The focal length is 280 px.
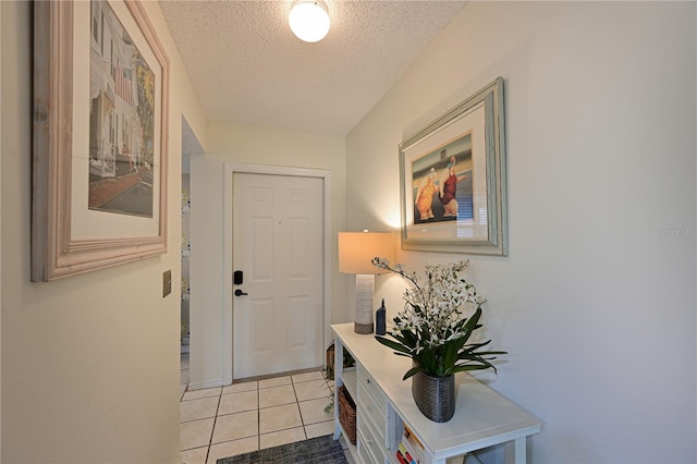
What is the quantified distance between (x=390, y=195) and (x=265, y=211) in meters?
1.36

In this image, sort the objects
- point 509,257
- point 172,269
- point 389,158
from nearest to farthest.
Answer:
point 509,257 < point 172,269 < point 389,158

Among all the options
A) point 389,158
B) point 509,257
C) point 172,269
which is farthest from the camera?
point 389,158

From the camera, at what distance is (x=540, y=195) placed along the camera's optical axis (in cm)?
97

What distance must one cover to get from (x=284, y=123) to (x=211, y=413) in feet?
8.18

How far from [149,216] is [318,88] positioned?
4.83 ft

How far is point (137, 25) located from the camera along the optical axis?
3.31ft

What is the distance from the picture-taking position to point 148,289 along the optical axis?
3.87 feet

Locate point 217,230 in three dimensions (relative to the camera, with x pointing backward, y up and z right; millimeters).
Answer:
(-2578, 15, -1200)

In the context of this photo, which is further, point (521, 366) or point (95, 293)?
point (521, 366)

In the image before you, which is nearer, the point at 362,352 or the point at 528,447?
the point at 528,447

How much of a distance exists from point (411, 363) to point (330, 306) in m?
1.61

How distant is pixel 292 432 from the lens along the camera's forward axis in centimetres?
192

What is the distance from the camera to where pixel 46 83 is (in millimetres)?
566

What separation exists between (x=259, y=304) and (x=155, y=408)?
4.95 feet

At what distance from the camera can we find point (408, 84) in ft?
5.84

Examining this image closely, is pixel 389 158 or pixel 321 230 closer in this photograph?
pixel 389 158

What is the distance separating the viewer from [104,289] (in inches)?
33.0

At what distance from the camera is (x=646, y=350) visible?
2.33 ft

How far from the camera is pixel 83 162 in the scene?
0.68 m

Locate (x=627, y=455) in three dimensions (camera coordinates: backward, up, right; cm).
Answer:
(-75, -59, 74)

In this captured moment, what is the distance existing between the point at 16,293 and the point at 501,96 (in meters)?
1.50

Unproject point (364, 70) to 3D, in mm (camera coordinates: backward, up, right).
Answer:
(-1821, 1045, 102)
